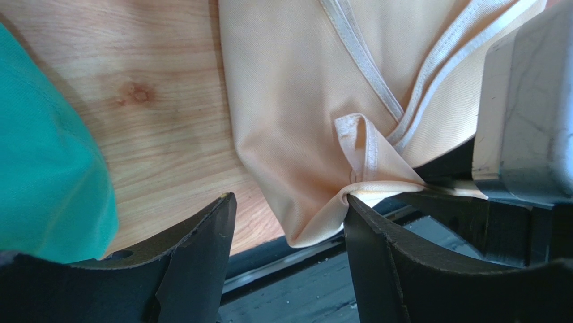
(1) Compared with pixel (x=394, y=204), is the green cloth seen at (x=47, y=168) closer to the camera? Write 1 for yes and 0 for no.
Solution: 1
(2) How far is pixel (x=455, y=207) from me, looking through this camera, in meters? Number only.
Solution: 0.142
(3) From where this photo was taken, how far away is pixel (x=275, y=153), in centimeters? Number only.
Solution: 17.4
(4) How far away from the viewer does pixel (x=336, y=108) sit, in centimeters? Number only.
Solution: 18.4
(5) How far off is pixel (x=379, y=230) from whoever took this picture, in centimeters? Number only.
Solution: 9.3
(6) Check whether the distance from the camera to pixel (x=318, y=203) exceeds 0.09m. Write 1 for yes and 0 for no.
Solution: 1
